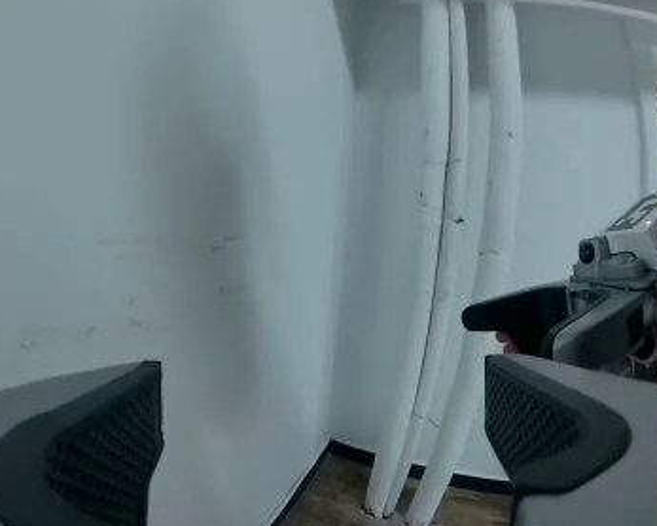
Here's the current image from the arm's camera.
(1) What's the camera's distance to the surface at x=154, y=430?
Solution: About 9.3 centimeters
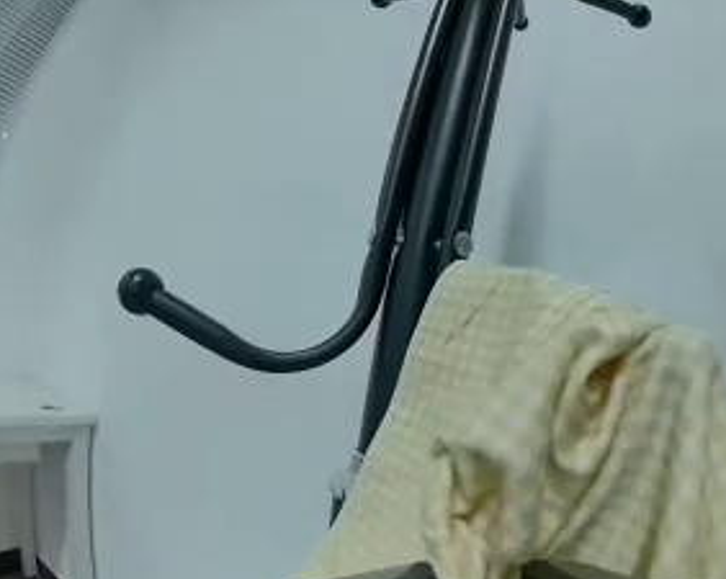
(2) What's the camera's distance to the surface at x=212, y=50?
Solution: About 119.3 centimeters
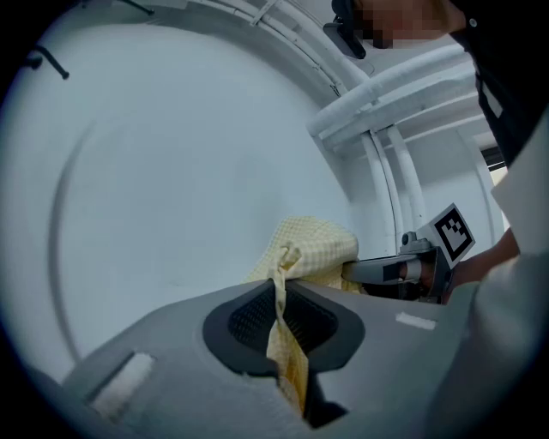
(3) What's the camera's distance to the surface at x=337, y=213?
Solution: About 87.0 centimeters
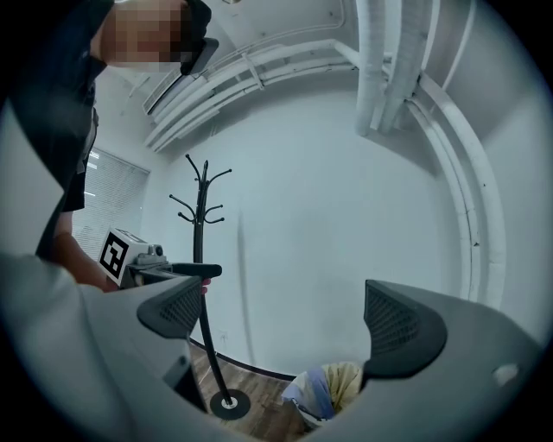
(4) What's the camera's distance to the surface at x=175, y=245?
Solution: About 133.2 centimeters
